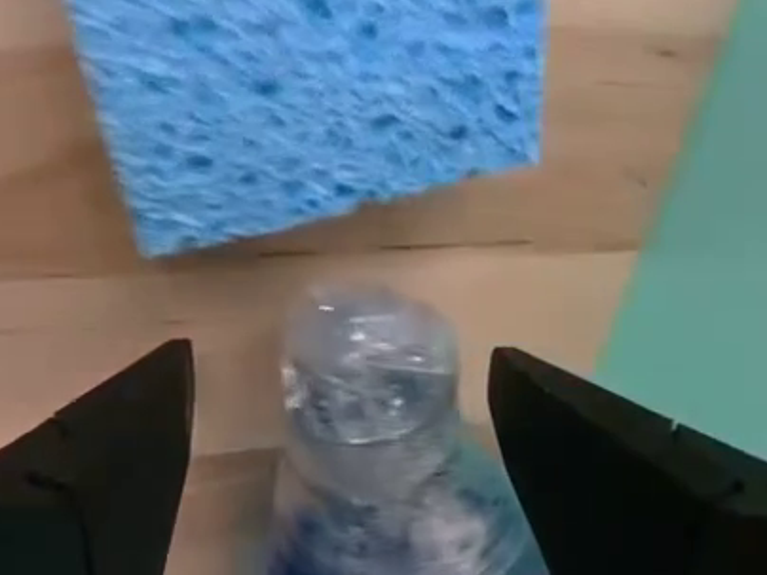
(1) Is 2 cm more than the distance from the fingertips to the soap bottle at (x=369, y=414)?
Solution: Yes.
